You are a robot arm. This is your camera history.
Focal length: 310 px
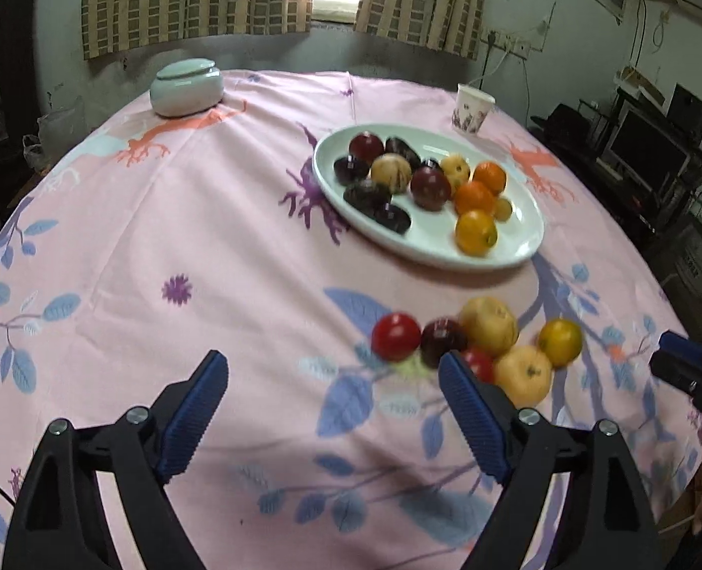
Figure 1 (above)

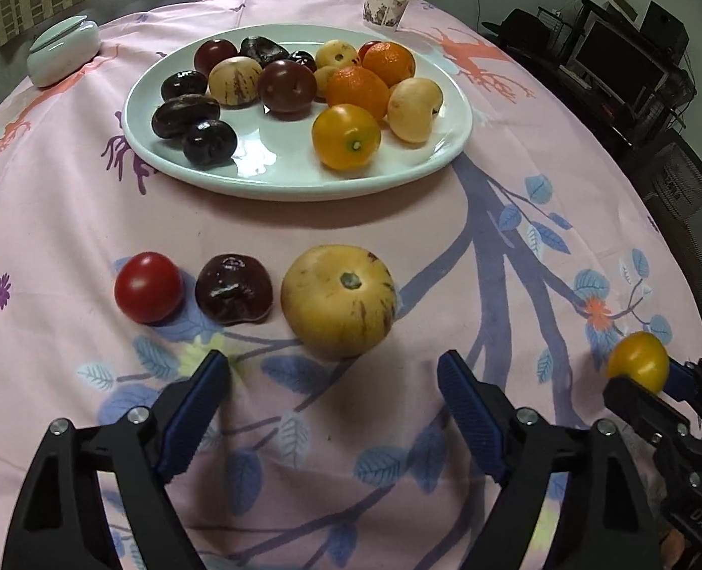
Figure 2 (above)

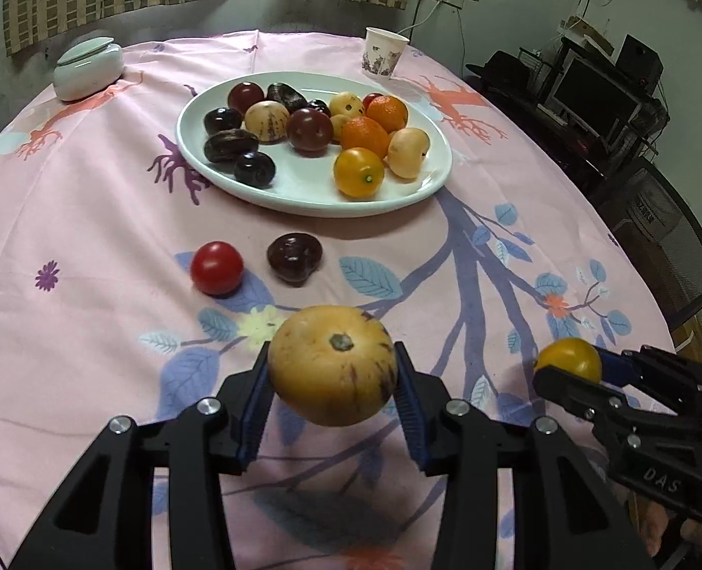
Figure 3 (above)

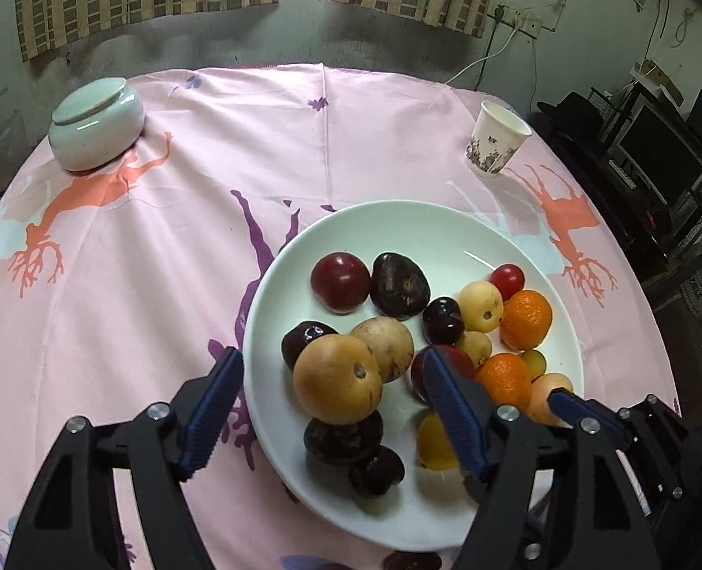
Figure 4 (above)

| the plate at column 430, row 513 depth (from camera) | 14.8 centimetres |
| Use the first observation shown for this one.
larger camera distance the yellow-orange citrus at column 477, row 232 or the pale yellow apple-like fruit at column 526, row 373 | the yellow-orange citrus |
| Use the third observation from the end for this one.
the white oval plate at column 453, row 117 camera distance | 19.2 centimetres |
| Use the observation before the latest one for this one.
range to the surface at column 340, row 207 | 18.5 centimetres |
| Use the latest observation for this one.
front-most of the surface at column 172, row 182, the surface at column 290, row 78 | the surface at column 172, row 182 |
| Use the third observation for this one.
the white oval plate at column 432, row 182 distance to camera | 23.1 centimetres |
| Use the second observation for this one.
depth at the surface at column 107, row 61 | 23.6 centimetres |
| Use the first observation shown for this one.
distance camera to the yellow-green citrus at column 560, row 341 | 19.0 centimetres |
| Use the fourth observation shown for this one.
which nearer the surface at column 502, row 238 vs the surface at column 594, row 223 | the surface at column 502, row 238 |
